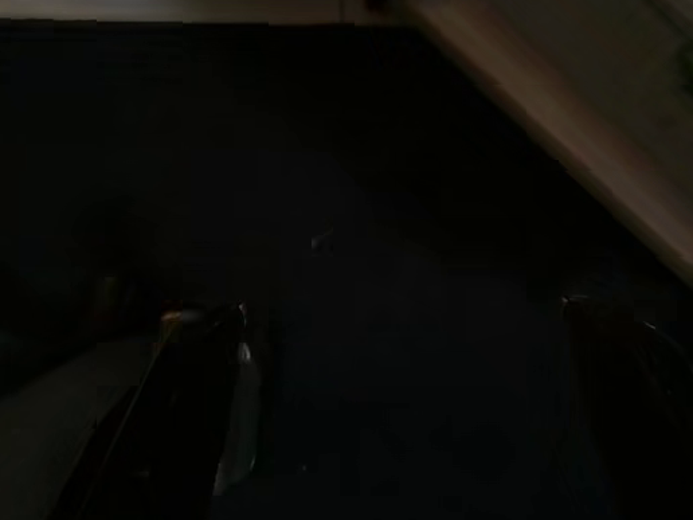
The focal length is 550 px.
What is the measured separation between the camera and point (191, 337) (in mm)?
89

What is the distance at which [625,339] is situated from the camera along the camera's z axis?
8.4 centimetres

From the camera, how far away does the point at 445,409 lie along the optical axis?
0.62m

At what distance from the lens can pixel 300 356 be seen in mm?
605

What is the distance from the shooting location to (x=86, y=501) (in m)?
0.07

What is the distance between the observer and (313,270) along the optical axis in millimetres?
620

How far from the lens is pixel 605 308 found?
9.2 cm
